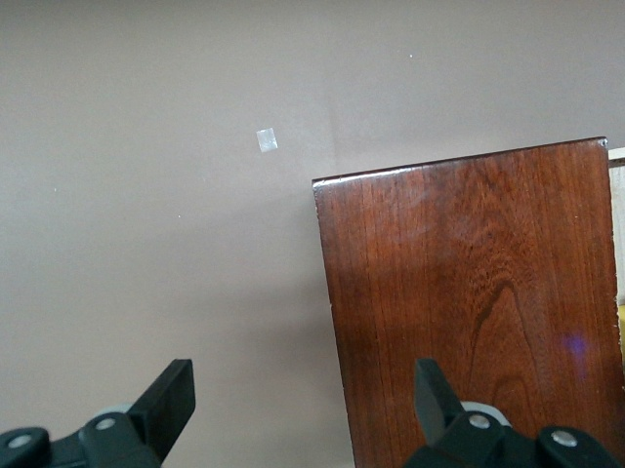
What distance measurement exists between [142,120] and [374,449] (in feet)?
1.670

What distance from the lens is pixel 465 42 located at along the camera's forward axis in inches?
20.35

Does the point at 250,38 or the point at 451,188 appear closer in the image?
the point at 451,188

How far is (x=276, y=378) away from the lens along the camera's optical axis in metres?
0.568

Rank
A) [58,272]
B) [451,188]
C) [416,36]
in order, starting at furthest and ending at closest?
1. [58,272]
2. [416,36]
3. [451,188]

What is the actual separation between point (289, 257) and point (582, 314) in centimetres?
35.2

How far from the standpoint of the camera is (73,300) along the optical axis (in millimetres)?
561

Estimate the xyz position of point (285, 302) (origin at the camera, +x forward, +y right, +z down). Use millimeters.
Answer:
(556, -44, 95)

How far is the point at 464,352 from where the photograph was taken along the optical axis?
0.344 metres

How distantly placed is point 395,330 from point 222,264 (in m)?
0.299

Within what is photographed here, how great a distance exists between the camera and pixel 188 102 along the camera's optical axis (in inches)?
20.91

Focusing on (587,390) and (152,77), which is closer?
(587,390)

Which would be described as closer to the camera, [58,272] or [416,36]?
[416,36]

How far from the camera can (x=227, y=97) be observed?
0.530 meters

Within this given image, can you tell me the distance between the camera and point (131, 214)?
548 millimetres

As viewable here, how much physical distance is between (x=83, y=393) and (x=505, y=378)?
588mm

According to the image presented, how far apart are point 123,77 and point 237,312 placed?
373 mm

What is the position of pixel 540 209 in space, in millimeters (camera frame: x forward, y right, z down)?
(329, 197, -26)

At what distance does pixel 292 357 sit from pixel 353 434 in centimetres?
22.1

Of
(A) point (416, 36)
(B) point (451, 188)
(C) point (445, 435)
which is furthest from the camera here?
(A) point (416, 36)

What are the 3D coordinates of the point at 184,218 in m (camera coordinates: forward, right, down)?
(0.547, -0.190, -0.028)

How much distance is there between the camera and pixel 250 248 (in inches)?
21.65

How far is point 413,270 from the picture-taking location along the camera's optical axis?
1.104 feet
